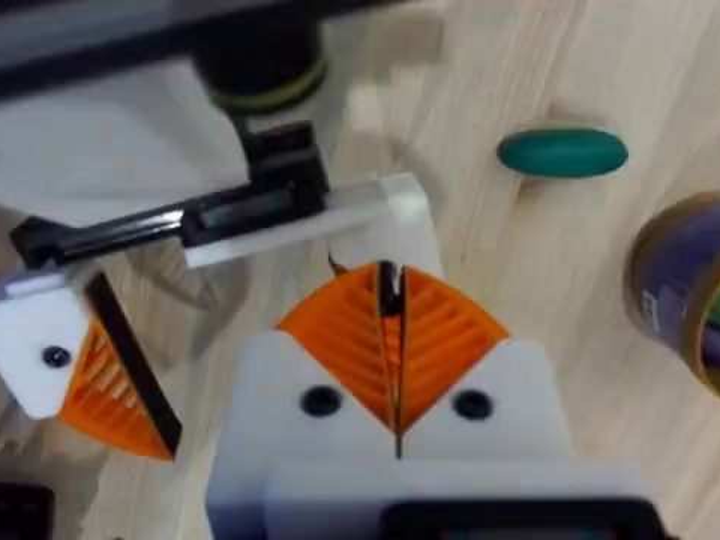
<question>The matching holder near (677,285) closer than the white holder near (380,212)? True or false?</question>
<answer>False</answer>
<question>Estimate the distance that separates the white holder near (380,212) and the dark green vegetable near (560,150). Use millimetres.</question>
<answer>221</answer>
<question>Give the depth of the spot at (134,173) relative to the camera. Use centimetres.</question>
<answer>14.2</answer>
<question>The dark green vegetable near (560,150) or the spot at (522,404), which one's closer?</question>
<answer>spot at (522,404)</answer>
